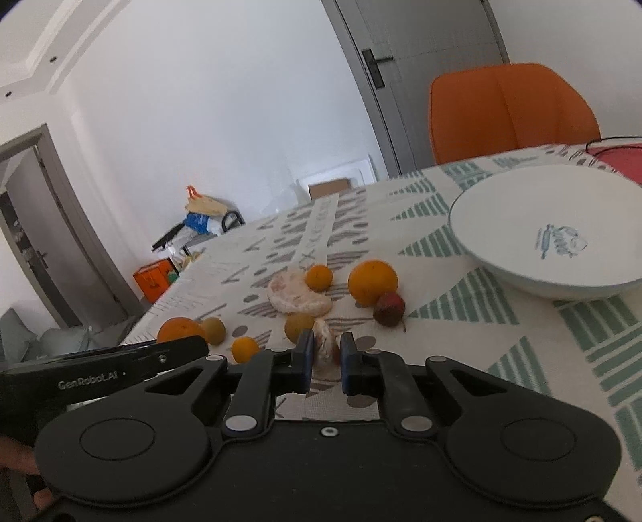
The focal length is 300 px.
[INFO] point (189, 147)/point (282, 17) farther from lens: point (189, 147)
[INFO] point (474, 100) depth estimate: 0.58 metres
[INFO] point (362, 409) distance from viewpoint: 0.16 metres
[INFO] depth to point (453, 170): 0.42 metres
[INFO] point (113, 272) range from camera: 2.16 metres
[INFO] range to point (75, 307): 2.20 metres
[INFO] distance from point (362, 409) to point (113, 272): 2.79 metres
